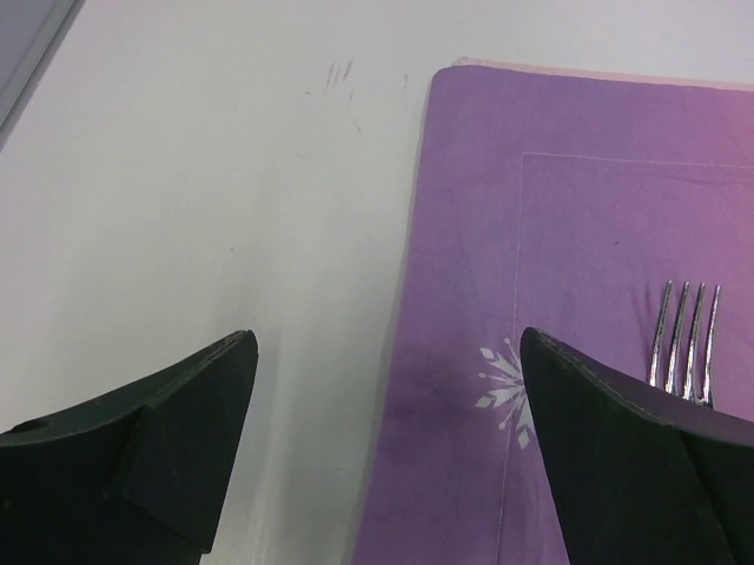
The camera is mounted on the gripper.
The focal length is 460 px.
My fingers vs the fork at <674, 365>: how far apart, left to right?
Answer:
The side-to-side move that centers the gripper on the fork at <674, 365> is 11.1 centimetres right.
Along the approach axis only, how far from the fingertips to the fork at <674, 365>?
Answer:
Counting only the direction the gripper points, the fork at <674, 365> is ahead of the jaw tips by 0.9 centimetres.
